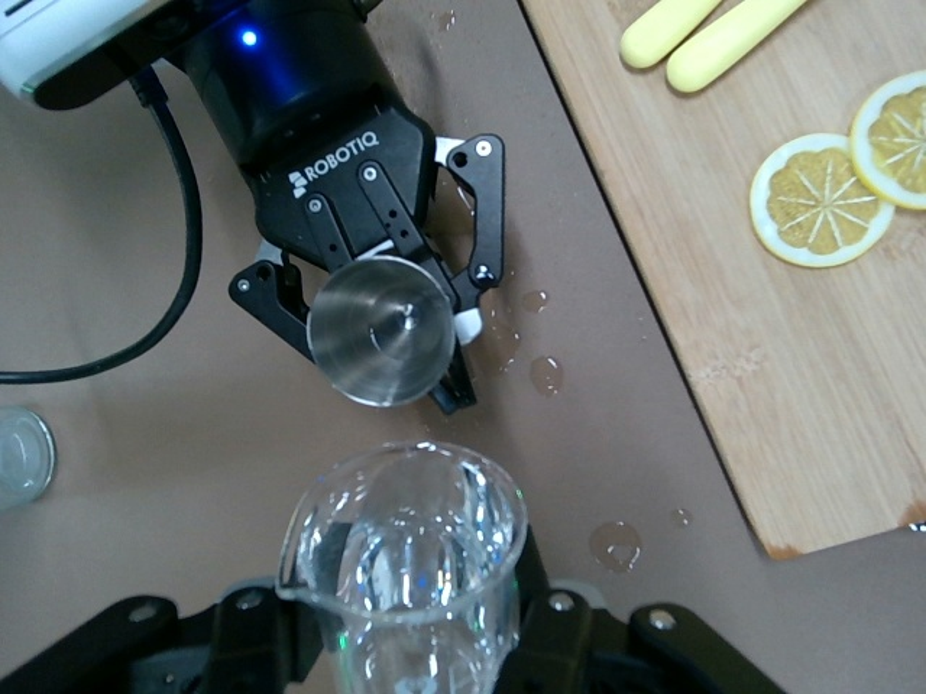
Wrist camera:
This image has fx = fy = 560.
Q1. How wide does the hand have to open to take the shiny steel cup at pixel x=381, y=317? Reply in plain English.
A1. The shiny steel cup at pixel x=381, y=317 has a width of 43 mm.

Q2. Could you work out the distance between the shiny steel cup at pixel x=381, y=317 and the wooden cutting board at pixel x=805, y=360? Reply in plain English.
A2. The estimated distance from the wooden cutting board at pixel x=805, y=360 to the shiny steel cup at pixel x=381, y=317 is 197 mm.

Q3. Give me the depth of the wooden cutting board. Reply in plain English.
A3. The distance between the lens and the wooden cutting board is 253 mm.

